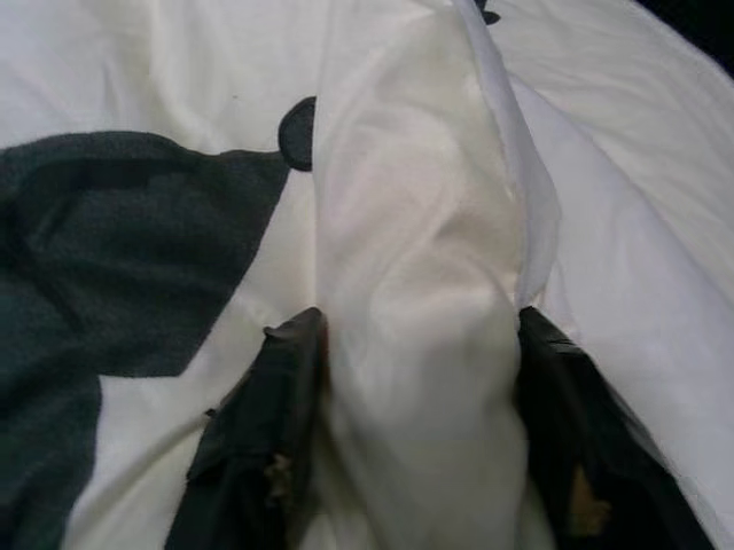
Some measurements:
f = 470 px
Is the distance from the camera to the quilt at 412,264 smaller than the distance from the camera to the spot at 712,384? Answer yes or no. Yes.
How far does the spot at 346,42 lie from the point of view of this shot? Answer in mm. Approximately 110 millimeters.
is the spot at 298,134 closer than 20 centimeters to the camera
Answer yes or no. Yes.
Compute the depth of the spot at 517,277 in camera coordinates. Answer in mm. Approximately 91 millimeters.
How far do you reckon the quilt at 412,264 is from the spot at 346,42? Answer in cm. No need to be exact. Approximately 6 centimeters.
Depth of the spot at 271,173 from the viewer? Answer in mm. Approximately 117 millimeters.
